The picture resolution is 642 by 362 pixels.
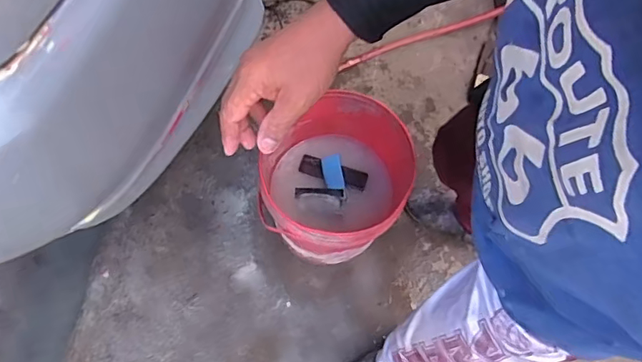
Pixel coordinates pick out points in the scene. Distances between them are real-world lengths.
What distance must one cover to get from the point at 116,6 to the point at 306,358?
99.3 cm

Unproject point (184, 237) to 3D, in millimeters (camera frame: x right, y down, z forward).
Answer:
(-347, 144, 1294)

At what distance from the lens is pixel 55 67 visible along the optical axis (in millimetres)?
341

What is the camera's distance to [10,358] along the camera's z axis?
1.268 m

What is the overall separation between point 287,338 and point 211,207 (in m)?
0.388

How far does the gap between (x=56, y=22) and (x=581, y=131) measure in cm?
32.5

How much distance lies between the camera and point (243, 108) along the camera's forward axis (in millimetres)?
428

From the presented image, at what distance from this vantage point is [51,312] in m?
1.329

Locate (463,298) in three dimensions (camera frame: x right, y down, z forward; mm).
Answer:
(182, 150, 642)

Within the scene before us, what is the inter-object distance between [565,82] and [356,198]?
2.990 feet

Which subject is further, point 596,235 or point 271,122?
point 271,122

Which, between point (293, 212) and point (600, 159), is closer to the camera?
point (600, 159)

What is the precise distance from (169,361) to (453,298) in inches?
30.84

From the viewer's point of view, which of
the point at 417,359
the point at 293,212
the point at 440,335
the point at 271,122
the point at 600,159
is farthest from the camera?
the point at 293,212

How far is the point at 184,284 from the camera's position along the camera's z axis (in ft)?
4.105

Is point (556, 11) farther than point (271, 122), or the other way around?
point (271, 122)

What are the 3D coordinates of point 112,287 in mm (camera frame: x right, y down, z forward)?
(-501, 257, 1231)

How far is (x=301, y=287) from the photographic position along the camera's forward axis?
1261 mm

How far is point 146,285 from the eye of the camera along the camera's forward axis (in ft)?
4.076

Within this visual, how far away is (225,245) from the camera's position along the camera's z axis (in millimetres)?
1291

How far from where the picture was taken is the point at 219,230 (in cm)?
131.0

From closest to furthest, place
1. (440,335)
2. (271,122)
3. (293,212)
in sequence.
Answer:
(271,122)
(440,335)
(293,212)

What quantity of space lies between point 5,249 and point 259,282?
84.2 cm
